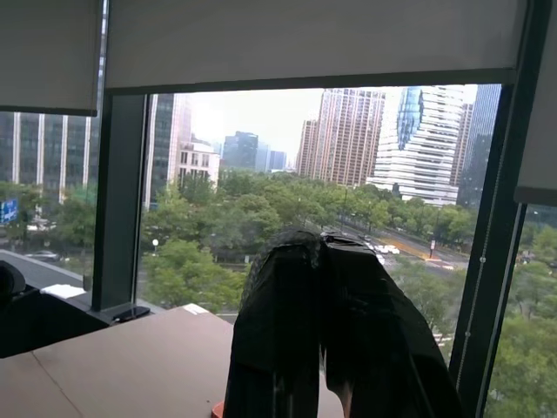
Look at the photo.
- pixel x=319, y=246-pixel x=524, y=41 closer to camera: pixel x=319, y=246
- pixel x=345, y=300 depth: 6.5 cm
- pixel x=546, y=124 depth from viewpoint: 46.4 cm
